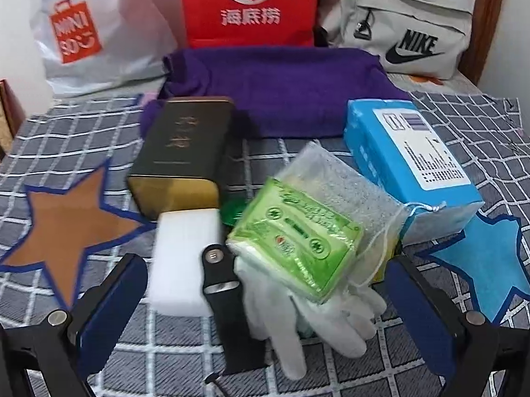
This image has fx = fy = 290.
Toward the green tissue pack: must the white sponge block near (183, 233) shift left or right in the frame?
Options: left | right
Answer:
right
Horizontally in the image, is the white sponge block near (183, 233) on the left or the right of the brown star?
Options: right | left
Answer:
right
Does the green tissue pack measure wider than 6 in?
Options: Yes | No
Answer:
No
